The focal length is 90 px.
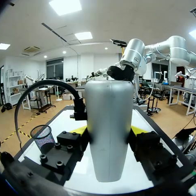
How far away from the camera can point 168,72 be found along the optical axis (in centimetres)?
414.3

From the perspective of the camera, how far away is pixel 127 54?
1.148ft

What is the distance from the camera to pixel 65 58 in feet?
16.75

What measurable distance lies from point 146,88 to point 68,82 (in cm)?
359.7

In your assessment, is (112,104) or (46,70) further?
(46,70)

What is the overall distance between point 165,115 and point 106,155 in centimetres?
258.1

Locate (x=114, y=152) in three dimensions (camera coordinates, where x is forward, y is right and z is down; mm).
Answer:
(87, 17, 66)

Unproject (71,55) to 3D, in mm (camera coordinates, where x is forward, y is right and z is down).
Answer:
(5037, -1821, -2773)

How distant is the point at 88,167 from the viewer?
0.670ft

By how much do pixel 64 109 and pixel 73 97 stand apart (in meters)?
3.29

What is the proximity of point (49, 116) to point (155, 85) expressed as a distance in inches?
203.59

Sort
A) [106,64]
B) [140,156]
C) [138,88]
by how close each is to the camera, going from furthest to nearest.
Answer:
1. [106,64]
2. [138,88]
3. [140,156]

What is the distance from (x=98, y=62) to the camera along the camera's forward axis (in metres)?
4.94

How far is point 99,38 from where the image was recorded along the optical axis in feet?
9.58

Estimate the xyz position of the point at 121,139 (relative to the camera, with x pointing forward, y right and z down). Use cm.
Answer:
(8.5, 2.4, 4.6)

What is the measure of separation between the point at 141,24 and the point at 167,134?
2930mm

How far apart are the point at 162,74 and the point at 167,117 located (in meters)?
3.79

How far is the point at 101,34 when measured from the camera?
2621 millimetres

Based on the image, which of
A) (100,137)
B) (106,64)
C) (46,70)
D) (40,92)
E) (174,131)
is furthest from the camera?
(46,70)

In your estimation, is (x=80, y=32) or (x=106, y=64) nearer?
(x=80, y=32)

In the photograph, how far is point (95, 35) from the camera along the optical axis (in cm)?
265.1

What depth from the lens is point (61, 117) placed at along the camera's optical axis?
1.839 ft

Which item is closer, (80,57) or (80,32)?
(80,32)
